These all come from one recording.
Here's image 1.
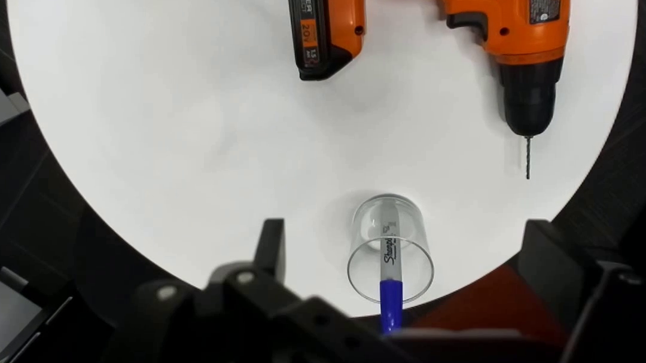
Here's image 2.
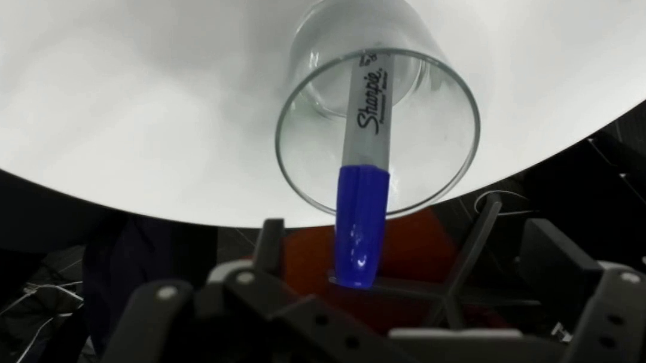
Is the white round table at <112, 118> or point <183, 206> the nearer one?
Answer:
the white round table at <112, 118>
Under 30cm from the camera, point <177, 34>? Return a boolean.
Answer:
true
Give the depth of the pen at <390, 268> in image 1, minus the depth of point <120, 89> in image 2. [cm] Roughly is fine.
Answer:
18cm
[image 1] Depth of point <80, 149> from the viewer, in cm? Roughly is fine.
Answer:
about 50cm
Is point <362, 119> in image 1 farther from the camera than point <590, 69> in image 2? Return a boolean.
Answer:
true
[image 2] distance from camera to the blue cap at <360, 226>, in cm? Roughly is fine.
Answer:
about 18cm
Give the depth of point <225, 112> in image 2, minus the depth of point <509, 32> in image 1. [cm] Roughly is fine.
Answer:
-8cm
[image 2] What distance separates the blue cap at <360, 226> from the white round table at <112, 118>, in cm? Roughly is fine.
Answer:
about 18cm
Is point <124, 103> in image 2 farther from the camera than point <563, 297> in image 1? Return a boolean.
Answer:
true
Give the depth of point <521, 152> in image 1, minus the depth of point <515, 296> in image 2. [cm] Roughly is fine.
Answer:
-101cm
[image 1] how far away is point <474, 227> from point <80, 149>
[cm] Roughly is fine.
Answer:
about 46cm
